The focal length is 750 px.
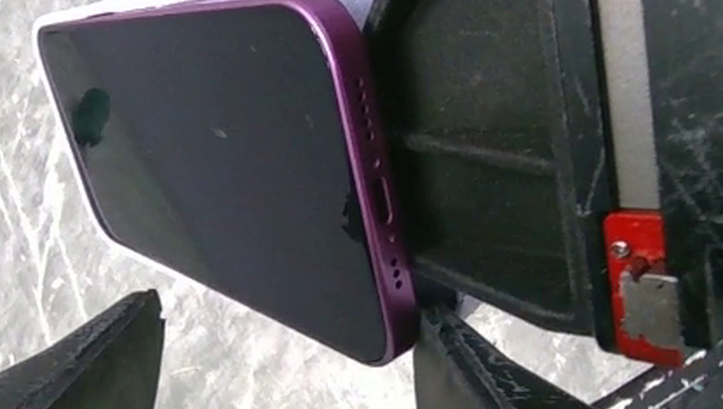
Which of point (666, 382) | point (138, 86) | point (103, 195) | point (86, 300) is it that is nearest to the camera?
point (138, 86)

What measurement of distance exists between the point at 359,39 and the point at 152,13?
0.06 m

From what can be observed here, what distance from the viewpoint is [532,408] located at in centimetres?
9.0

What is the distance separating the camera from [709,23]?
7.2 cm

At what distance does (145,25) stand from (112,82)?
26mm

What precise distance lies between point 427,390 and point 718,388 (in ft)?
0.81

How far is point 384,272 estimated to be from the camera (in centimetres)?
13.0

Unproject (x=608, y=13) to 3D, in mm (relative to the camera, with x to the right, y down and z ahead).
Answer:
(27, -21, 84)

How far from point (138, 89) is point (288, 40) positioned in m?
0.06

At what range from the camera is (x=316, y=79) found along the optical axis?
122mm

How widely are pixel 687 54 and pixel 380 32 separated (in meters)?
0.06

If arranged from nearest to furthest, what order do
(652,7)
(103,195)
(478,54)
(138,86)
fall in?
(652,7), (478,54), (138,86), (103,195)

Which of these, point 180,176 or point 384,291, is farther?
point 180,176

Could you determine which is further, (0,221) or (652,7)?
(0,221)

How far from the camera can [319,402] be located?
1.242 feet

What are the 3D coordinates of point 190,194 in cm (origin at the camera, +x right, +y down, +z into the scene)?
(-3.9, -0.2, 16.9)

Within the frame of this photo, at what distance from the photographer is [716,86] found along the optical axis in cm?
7.4

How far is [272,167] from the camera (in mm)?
141

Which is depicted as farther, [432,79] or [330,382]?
[330,382]

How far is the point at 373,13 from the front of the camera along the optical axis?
0.12m

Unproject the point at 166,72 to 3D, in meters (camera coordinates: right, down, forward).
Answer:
(-0.041, -0.028, 0.157)

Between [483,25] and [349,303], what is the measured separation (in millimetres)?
56

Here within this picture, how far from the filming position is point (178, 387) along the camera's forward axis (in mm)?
405
